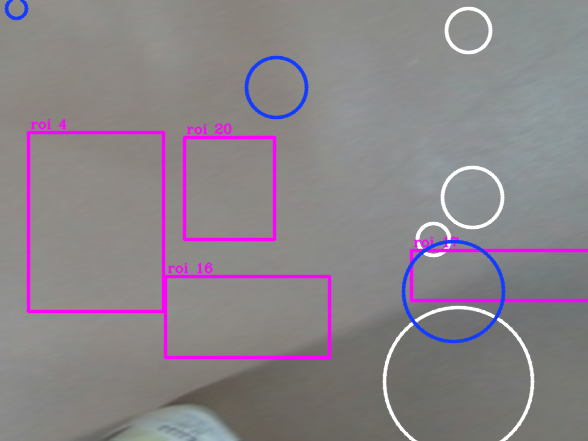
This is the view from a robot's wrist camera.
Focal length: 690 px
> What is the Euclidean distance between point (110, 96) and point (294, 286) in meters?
Approximately 0.144 m.
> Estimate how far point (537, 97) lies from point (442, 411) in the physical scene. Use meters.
Around 0.166 m.
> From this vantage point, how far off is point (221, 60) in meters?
Depth: 0.371 m.
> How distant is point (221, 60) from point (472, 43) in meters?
It comes to 0.128 m.
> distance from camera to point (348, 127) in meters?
Roughly 0.368 m from the viewpoint.
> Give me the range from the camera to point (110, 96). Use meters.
I'd say 0.370 m.
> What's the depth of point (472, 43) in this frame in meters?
The depth is 0.371 m.
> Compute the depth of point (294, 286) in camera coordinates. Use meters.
It's roughly 0.363 m from the lens.
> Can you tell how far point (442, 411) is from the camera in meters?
Roughly 0.358 m.
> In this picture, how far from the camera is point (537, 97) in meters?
The depth is 0.369 m.
